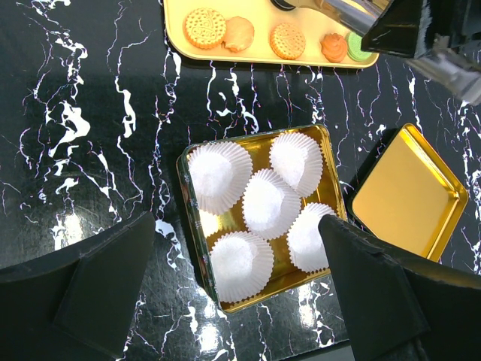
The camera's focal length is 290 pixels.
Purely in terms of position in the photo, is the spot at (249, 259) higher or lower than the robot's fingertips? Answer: lower
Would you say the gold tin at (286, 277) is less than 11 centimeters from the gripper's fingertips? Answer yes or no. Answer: no
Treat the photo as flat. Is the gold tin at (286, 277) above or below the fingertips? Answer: below
